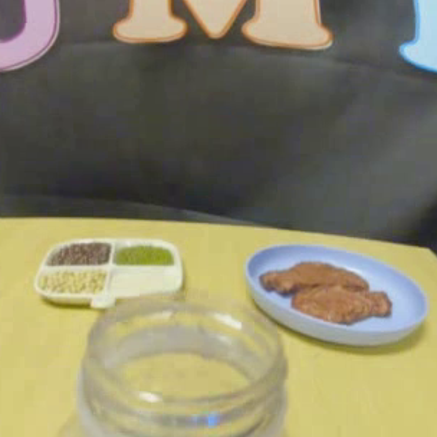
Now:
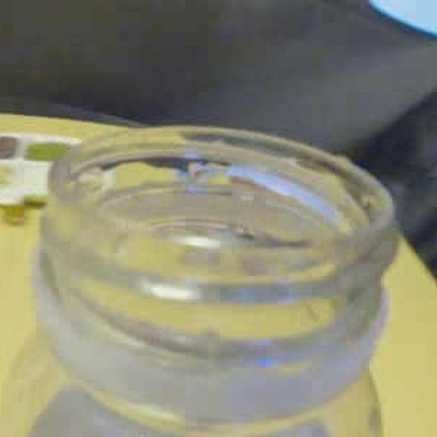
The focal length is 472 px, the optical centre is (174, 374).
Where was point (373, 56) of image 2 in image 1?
[420, 114]
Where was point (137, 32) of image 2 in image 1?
[201, 128]
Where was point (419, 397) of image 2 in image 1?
out of view
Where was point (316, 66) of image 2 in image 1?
[371, 137]
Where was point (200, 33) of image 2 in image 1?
[258, 122]
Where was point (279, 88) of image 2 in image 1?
[343, 165]
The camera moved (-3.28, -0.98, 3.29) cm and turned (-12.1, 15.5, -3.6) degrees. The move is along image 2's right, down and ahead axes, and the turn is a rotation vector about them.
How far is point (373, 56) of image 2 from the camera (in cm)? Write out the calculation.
In image 1: (420, 114)
Lens distortion: too large to triangulate
Depth by eye ≈ 48.6 cm
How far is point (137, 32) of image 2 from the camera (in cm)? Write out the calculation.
In image 1: (201, 128)
Lens distortion: too large to triangulate
Depth by eye ≈ 48.8 cm
